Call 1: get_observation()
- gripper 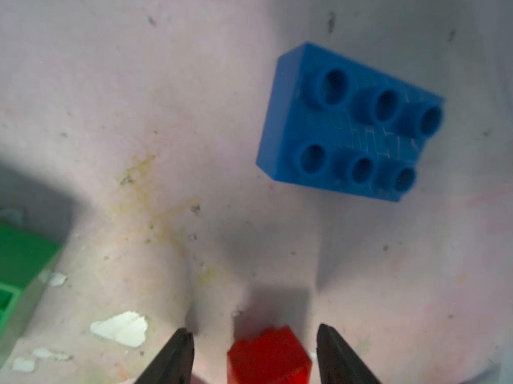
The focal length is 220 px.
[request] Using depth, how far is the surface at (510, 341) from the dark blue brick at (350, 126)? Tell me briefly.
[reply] Roughly 26.0 centimetres in a straight line.
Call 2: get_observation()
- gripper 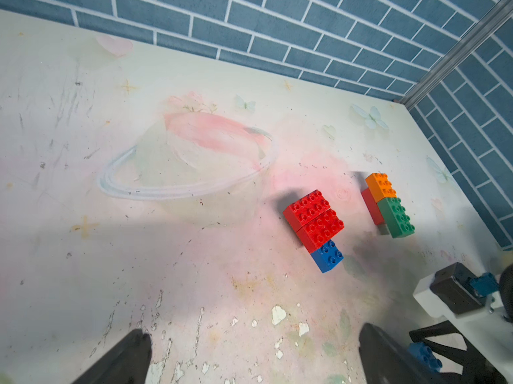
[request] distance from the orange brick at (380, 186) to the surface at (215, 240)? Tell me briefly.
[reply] Close to 29.5 centimetres.
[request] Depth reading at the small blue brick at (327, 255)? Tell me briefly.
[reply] The camera is 29.0 centimetres from the small blue brick at (327, 255).
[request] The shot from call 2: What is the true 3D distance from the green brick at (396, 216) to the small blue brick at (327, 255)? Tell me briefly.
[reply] Best guess: 15.6 centimetres.
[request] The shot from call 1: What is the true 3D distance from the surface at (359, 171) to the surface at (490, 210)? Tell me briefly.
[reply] Roughly 10.6 centimetres.
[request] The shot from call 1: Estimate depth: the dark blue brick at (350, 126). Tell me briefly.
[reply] I'd say 6.0 centimetres.
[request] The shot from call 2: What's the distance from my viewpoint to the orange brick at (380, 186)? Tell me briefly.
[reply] The camera is 38.5 centimetres from the orange brick at (380, 186).
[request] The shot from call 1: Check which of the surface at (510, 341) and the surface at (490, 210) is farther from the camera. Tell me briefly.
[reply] The surface at (510, 341), I'd say.
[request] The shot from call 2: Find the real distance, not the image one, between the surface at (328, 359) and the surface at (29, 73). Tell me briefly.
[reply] Around 49.8 centimetres, point to point.
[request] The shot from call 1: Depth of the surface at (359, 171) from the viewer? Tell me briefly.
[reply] It's 6.5 centimetres away.
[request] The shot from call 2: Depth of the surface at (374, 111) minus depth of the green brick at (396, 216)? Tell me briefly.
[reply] Estimated 24.7 centimetres.
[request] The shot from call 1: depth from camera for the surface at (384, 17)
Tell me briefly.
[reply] Its depth is about 7.2 centimetres.
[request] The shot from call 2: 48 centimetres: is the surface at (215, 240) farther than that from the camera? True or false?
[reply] False.
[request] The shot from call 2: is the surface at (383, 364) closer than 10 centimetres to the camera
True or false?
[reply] True.
